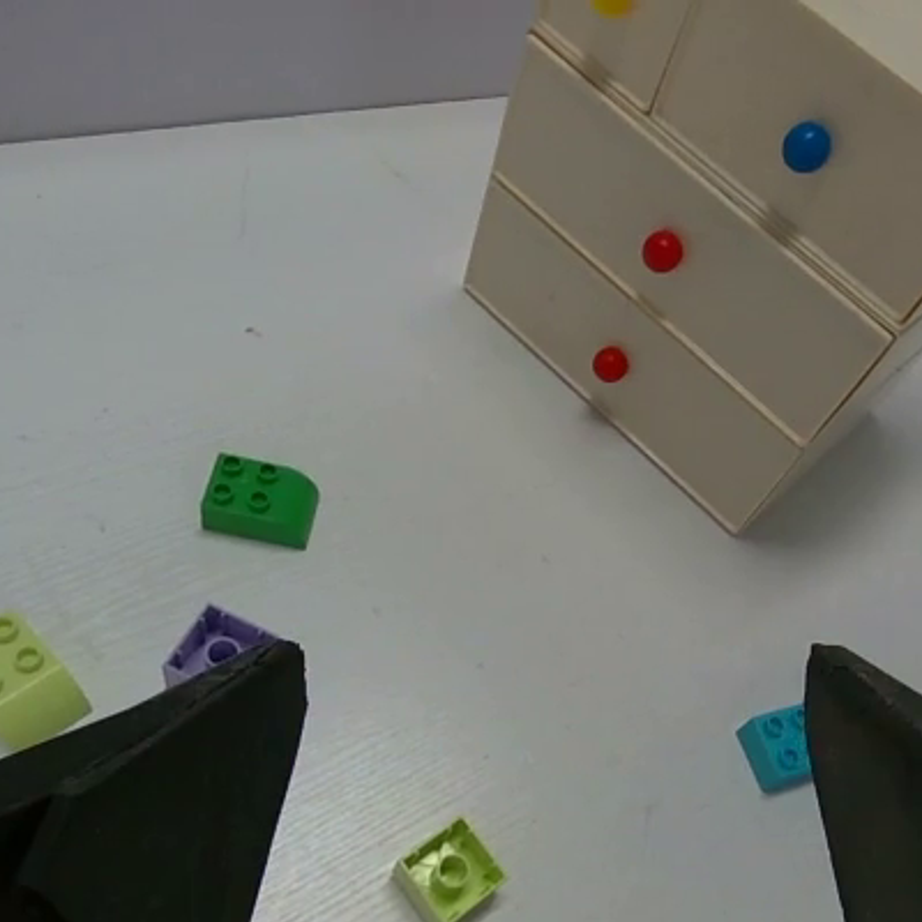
If you stood opposite the camera facing the lens, which side is the purple lego at pixel (x=217, y=635) on, left or right?
Answer: right
Turn the photo upside down with a half-turn. Is the blue brick at pixel (x=775, y=747) then to the left or right of the purple lego at pixel (x=217, y=635)?
Answer: left
